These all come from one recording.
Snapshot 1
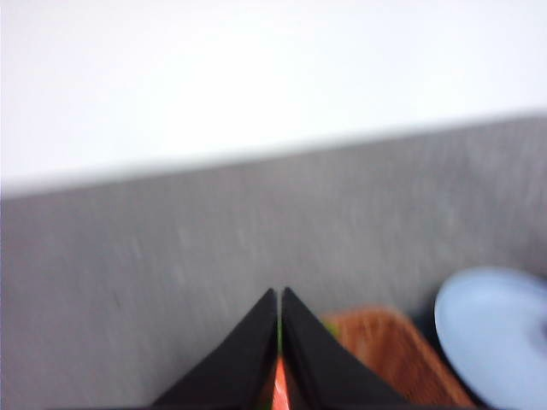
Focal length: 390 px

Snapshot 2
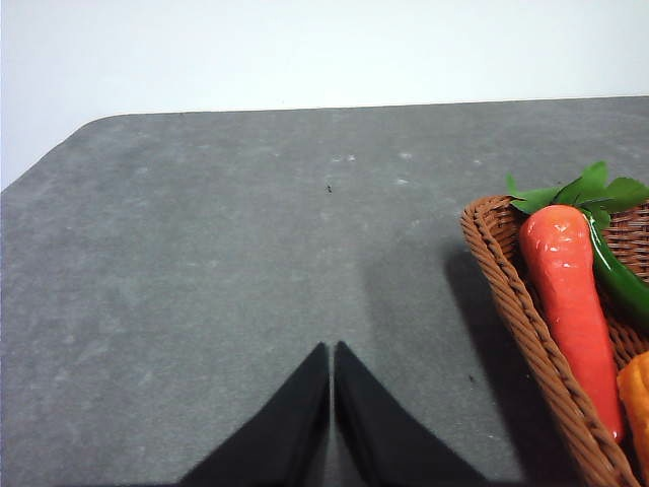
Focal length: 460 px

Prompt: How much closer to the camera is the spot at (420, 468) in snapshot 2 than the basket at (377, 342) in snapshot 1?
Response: 32.3 centimetres

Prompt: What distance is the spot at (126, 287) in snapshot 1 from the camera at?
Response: 49.5 centimetres

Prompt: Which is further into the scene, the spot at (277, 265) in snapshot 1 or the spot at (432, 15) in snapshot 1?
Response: the spot at (432, 15) in snapshot 1

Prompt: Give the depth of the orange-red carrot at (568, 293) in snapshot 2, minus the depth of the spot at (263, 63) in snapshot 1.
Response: -41.6 centimetres

